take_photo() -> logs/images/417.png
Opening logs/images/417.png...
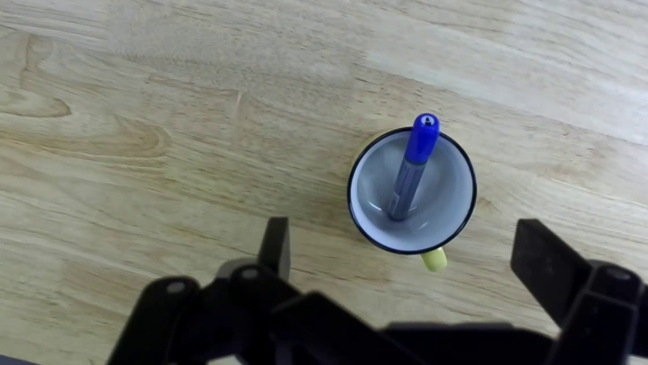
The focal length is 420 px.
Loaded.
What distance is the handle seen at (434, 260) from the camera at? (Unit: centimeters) 33.2 cm
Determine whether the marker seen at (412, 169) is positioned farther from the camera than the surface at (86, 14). No
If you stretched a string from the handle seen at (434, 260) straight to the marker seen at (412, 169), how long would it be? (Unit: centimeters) 7.7 cm
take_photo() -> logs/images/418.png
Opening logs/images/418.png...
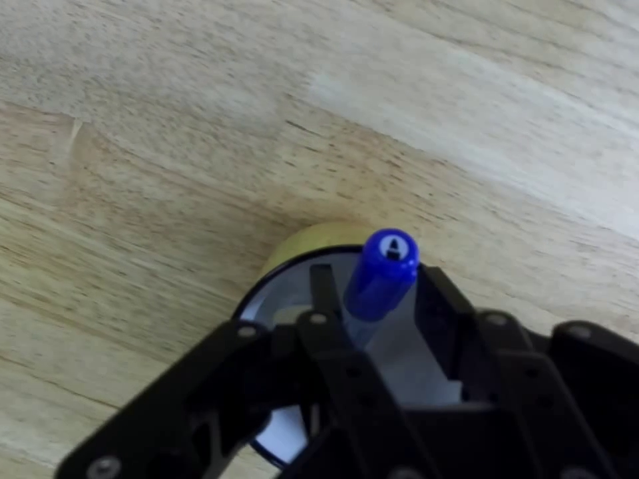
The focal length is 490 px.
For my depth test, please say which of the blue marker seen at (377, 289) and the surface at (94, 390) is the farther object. The surface at (94, 390)
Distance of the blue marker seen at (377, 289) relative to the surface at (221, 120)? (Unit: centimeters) 13.4 cm
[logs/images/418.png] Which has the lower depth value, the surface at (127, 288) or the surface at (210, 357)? The surface at (210, 357)
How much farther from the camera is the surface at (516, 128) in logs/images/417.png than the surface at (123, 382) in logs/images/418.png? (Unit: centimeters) 11.2 cm
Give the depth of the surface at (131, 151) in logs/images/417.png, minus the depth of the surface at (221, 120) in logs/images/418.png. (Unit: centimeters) 15.2 cm
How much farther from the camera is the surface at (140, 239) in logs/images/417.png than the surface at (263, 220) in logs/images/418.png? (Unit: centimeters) 15.5 cm
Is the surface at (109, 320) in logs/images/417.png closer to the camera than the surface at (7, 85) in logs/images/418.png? No
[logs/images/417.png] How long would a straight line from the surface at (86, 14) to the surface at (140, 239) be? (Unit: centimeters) 21.1 cm
